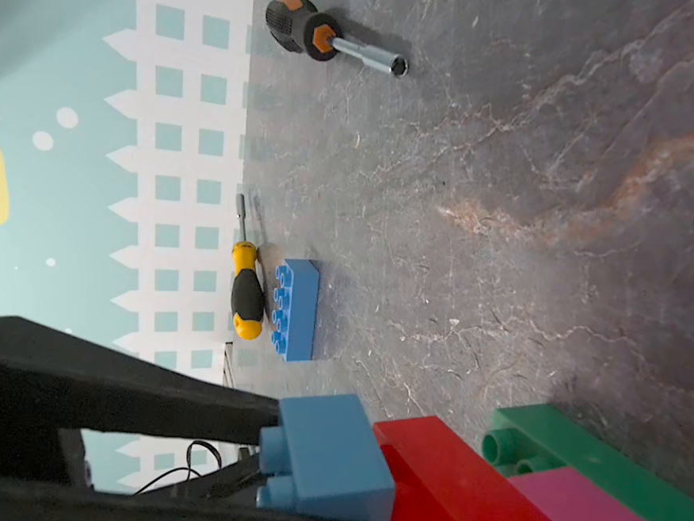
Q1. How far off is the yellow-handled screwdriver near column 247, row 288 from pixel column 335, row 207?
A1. Approx. 8.9in

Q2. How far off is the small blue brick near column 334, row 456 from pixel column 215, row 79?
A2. Approx. 26.5in

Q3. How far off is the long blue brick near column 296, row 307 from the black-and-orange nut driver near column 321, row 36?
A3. Approx. 6.5in

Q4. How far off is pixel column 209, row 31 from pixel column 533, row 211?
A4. Approx. 24.4in

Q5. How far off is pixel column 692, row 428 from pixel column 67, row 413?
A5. Approx. 5.4in

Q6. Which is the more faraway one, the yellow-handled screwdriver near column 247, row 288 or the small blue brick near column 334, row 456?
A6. The yellow-handled screwdriver

